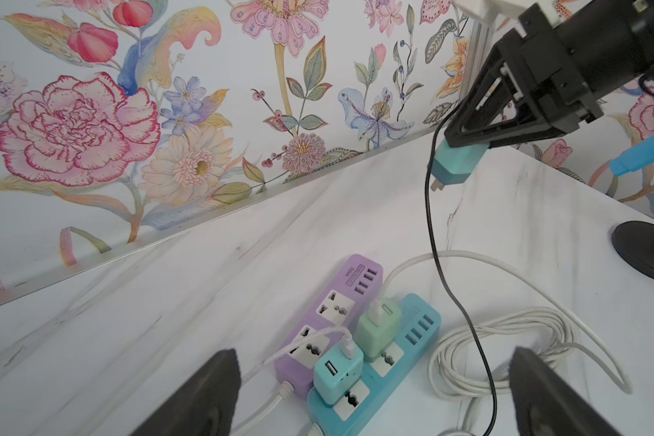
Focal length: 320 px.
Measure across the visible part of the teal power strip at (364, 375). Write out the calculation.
Real size ~ 15.6 cm
Edge pixels: (321, 428), (425, 302)
Size in pixels = sqrt((425 - 321)**2 + (428 - 302)**2) = 163 px
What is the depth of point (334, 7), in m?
0.522
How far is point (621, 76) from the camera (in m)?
0.196
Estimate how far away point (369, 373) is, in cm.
30.7
